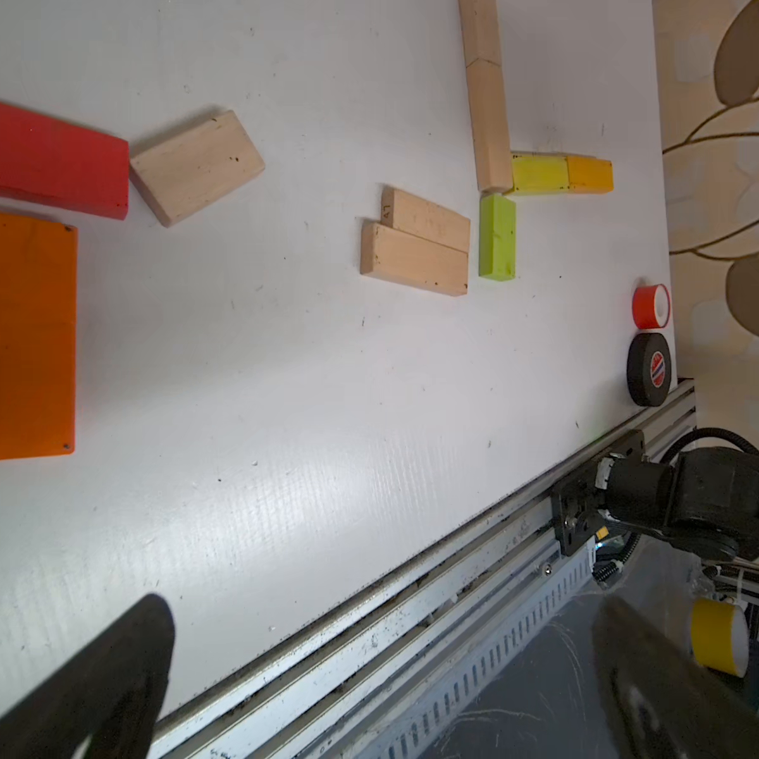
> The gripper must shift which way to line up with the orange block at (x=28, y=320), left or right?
left
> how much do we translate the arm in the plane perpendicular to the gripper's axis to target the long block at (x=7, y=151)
left 143 mm, up 88 mm
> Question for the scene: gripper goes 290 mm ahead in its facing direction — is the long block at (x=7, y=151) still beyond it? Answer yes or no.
no
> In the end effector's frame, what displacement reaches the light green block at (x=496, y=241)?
right 92 mm, up 27 mm, forward 287 mm
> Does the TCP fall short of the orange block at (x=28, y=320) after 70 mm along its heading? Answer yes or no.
yes
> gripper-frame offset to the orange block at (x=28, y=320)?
left 138 mm, up 33 mm, forward 94 mm
